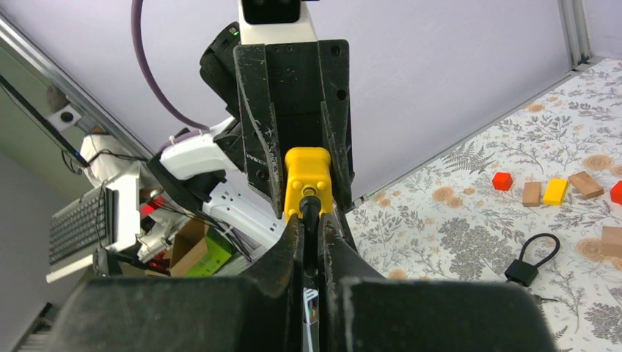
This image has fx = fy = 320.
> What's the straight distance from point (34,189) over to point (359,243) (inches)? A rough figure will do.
Around 102 inches.
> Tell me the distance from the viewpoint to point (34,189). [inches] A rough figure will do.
Around 88 inches.
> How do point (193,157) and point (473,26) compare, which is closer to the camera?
Point (193,157).
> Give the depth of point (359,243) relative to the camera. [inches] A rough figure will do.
Around 29 inches.
